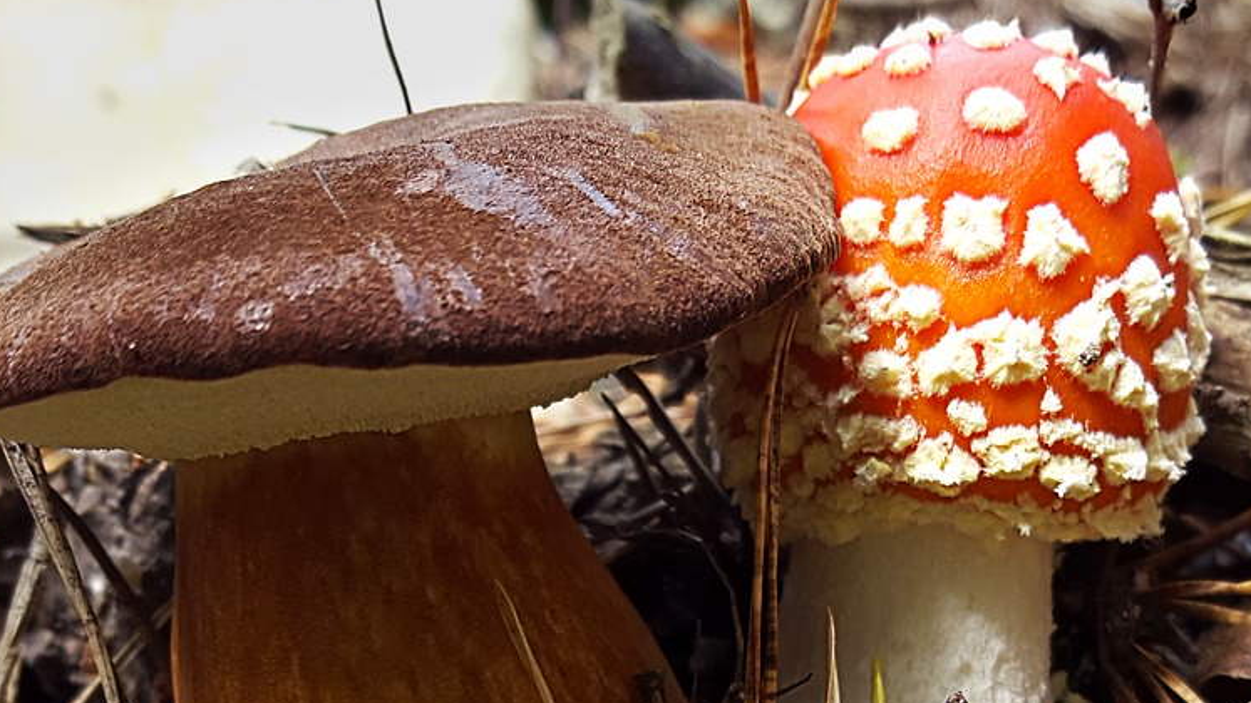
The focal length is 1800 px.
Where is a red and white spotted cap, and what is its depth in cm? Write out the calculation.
Pixel: (983, 298)
Endpoints: (950, 518), (1027, 37)
Size in the image = √((1027 − 950)² + (518 − 37)²) = 487 px
Physical size ≈ 5.0 cm
Distance = focal length × physical size ÷ size in the image = 1800 × 5.0 ÷ 487 = 18.5 cm
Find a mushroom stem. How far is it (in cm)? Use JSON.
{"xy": [406, 687], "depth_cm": 18.4}
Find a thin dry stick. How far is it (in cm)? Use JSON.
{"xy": [759, 616], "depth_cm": 19.6}
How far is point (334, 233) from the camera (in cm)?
15.0
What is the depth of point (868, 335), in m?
0.185
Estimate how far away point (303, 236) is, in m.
0.150
